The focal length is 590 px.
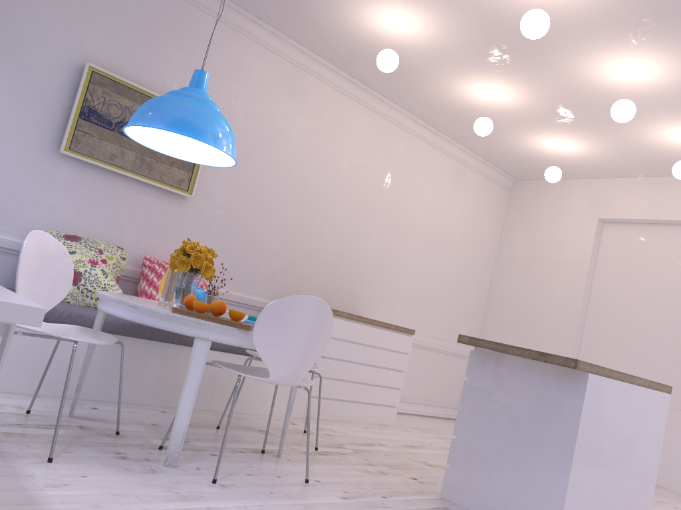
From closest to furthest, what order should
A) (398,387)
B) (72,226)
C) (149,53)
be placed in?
(72,226) < (149,53) < (398,387)

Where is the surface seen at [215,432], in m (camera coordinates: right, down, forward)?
(-0.70, 0.99, 3.29)

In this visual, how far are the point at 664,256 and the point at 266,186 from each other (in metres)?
3.99

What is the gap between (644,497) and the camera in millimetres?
3204

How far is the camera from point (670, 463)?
207 inches

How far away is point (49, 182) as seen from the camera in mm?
3823

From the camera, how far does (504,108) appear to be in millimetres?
5234

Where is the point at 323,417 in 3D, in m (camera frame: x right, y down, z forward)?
(-0.13, 1.26, 4.58)

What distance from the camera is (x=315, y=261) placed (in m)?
5.31

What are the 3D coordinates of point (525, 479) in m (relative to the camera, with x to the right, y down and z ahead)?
(0.87, 1.06, 2.77)

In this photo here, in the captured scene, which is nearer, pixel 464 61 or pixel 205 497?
pixel 205 497

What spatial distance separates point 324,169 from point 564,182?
3.05m

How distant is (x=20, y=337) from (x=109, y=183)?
4.42 ft

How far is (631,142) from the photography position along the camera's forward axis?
531cm

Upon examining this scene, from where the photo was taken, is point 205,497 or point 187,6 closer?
point 205,497

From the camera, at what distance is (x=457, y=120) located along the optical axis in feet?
18.9

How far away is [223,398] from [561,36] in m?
3.29

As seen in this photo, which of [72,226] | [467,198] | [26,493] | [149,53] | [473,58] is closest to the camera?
[26,493]

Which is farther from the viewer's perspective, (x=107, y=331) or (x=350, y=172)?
(x=350, y=172)

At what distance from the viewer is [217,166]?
10.4 ft

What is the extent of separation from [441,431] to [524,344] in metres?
1.75

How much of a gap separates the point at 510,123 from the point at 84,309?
4035 mm

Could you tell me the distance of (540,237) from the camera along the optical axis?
266 inches
